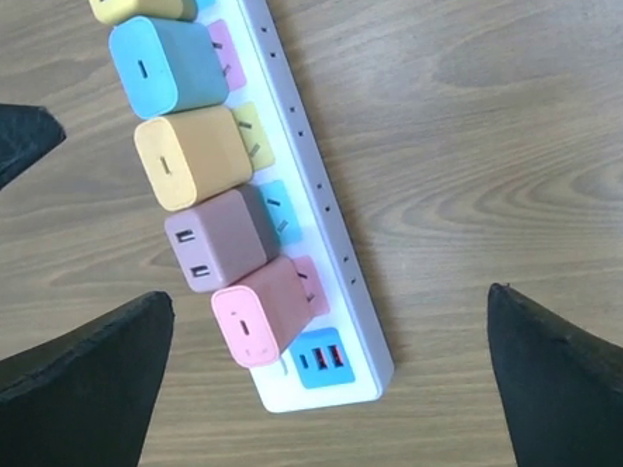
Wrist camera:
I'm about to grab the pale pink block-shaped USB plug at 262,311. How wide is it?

I'd estimate 4.8 cm.

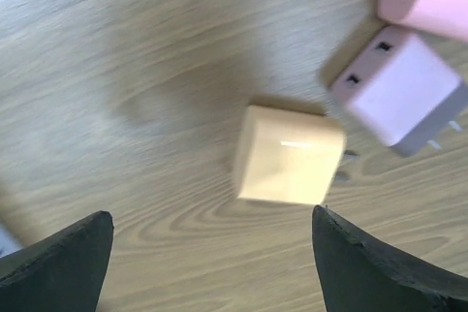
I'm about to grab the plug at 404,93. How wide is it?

I'd estimate 5.0 cm.

